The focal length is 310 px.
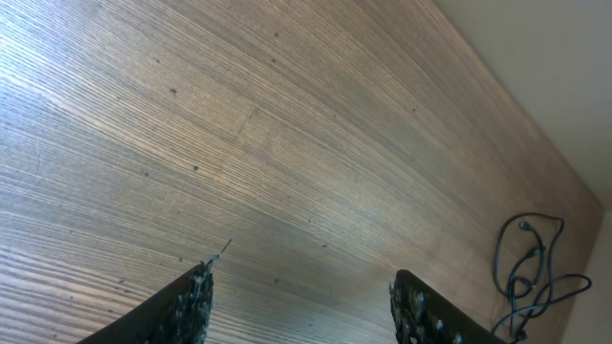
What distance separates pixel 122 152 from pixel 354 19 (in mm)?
315

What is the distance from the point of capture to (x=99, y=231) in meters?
0.290

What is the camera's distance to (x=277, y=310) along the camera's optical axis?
386 mm

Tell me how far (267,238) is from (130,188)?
0.156 m

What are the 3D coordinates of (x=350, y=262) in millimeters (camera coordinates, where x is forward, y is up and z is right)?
(433, -125, 61)

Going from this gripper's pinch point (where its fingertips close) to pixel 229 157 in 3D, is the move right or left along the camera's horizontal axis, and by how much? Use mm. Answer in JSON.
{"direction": "left", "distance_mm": 83}

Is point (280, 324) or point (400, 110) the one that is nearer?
point (280, 324)

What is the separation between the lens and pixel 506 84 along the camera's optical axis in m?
0.557

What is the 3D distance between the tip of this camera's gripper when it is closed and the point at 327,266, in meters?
0.334

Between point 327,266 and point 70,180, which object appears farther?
point 327,266

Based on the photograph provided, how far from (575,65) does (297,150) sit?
0.439 metres

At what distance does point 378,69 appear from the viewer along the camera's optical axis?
0.424m

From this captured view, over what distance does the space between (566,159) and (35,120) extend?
0.920 m

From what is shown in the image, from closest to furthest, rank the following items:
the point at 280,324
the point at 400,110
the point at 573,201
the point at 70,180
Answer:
the point at 70,180
the point at 280,324
the point at 400,110
the point at 573,201

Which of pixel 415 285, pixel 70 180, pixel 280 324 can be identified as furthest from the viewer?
pixel 280 324

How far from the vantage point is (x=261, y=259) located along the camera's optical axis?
37.0cm

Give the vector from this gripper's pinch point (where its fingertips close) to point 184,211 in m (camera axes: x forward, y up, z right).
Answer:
(0.229, -0.007, -0.127)

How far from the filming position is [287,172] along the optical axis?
0.375 meters

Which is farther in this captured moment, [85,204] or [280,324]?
[280,324]

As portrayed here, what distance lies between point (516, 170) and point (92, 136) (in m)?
0.692

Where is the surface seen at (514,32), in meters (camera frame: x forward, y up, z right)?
(0.451, 0.207, 0.306)

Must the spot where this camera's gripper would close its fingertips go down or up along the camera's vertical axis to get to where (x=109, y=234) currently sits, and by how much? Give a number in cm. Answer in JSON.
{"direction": "down", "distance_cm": 2.5}

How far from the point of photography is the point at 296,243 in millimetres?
390

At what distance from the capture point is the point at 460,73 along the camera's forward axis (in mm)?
503

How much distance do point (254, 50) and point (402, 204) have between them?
30.1 cm

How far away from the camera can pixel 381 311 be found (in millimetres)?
470

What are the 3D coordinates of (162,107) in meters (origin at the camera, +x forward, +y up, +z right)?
(0.305, 0.065, -0.143)
